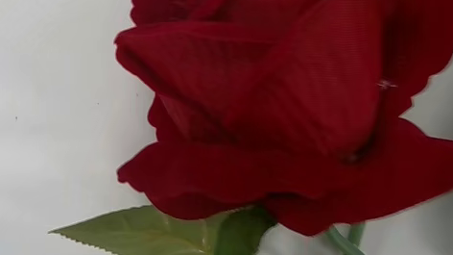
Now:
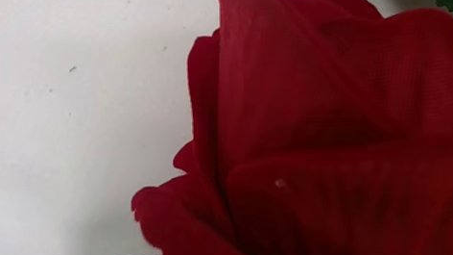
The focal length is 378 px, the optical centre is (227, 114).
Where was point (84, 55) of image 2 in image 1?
out of view
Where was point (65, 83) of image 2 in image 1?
out of view
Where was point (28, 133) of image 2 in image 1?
out of view
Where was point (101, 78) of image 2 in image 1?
out of view
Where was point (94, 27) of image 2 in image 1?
out of view
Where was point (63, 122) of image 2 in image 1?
out of view
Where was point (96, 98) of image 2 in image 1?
out of view
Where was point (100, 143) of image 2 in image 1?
out of view
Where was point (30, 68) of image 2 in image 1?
out of view
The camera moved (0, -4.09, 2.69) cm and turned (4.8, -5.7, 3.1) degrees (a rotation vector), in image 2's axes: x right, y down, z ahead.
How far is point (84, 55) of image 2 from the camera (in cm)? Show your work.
Match in image 1: out of view, so can't triangulate
Depth by eye: about 10.4 cm
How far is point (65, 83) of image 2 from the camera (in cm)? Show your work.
Match in image 1: out of view, so can't triangulate
Depth by eye: about 10.6 cm
